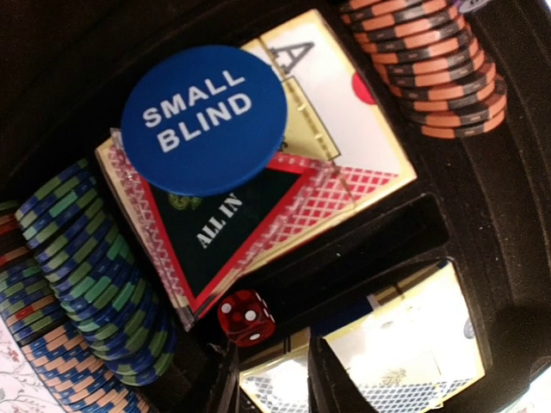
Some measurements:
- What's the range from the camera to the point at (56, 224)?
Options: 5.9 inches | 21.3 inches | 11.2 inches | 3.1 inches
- 3.1 inches
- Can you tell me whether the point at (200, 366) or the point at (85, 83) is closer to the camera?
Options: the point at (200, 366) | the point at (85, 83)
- the point at (85, 83)
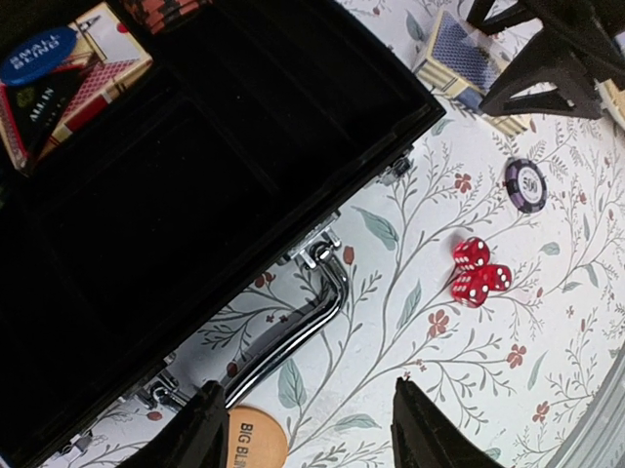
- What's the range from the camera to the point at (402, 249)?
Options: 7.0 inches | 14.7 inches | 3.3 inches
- 7.0 inches
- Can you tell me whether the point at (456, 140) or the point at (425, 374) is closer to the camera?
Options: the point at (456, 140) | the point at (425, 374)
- the point at (425, 374)
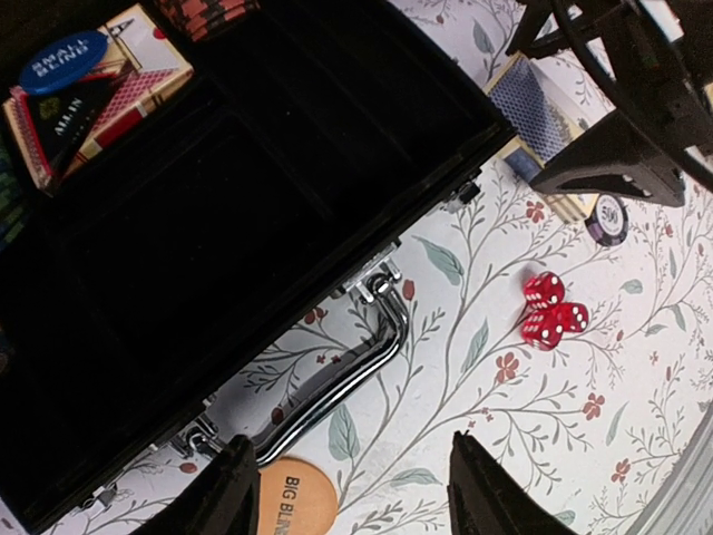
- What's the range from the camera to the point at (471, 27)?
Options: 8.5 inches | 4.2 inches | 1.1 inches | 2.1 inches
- 8.5 inches
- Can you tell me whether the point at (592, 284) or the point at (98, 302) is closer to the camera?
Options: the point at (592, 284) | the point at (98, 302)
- the point at (98, 302)
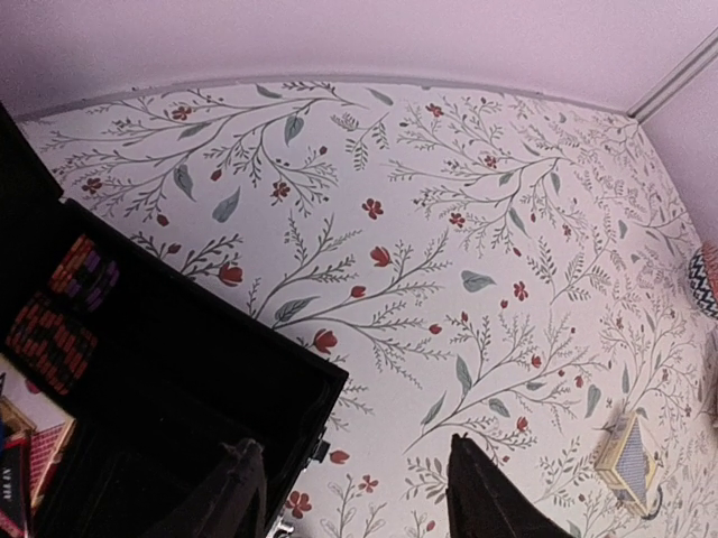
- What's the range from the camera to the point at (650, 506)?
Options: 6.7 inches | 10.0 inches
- 10.0 inches
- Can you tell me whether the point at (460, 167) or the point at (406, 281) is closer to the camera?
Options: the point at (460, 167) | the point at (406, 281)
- the point at (406, 281)
